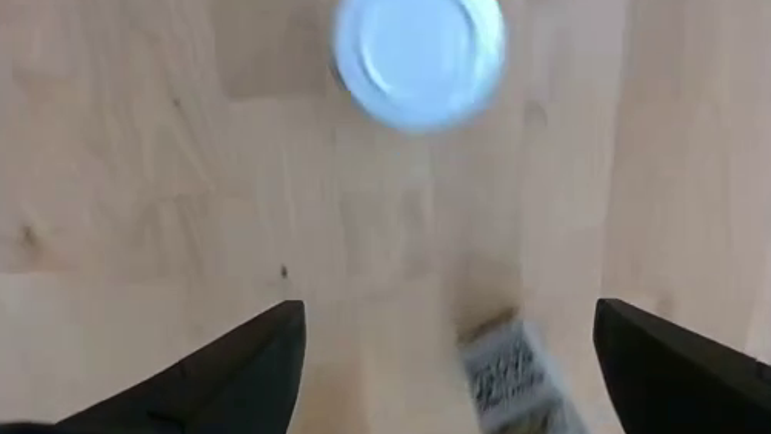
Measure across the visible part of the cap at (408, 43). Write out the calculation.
True size ≈ 4.4 cm
Opposite edges: (333, 43), (503, 43)
Size in pixels = 503 − 333 = 170 px
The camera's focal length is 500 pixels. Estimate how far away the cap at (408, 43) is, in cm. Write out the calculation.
Depth = focal length × true size ÷ size in pixels = 500 × 4.4 ÷ 170 = 12.9 cm
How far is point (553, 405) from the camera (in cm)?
21.5
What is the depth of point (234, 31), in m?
0.220
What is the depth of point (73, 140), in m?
0.235
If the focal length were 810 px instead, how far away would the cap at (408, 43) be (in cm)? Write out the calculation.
Depth = focal length × true size ÷ size in pixels = 810 × 4.4 ÷ 170 = 21.0 cm
